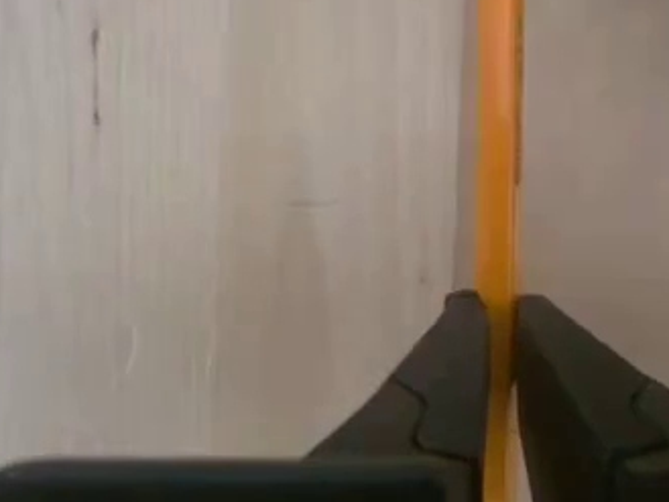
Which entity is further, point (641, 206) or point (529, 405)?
point (641, 206)

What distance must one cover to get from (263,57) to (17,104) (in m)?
0.05

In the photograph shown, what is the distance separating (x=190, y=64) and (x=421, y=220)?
0.181ft

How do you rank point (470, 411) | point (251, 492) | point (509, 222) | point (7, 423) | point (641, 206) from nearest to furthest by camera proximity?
point (251, 492) < point (470, 411) < point (509, 222) < point (641, 206) < point (7, 423)

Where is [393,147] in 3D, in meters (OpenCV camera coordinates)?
(0.012, -0.020, 0.128)

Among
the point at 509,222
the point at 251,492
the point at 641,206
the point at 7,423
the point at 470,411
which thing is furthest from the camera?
the point at 7,423

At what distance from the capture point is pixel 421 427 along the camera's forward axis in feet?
0.21

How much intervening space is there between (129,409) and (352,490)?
11.3cm

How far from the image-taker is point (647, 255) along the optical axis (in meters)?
0.12

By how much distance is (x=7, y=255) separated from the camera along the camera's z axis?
5.61 inches

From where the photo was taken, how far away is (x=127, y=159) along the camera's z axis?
0.14 metres

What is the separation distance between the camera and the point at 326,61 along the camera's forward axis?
130 millimetres

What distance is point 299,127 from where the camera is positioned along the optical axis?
0.13m

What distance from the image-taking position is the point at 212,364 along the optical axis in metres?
0.14

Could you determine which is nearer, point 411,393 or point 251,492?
point 251,492

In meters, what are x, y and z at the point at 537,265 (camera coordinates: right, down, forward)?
(0.039, 0.003, 0.125)

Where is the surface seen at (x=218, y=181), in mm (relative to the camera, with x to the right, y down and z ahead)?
(-22, -14, 135)

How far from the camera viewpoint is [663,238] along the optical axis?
120mm

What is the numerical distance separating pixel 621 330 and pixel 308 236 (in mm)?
64

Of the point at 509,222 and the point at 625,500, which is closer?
the point at 625,500

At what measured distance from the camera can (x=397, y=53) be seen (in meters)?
0.13

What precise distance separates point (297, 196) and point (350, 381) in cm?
3.8

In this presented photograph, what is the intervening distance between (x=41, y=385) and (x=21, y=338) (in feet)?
0.03
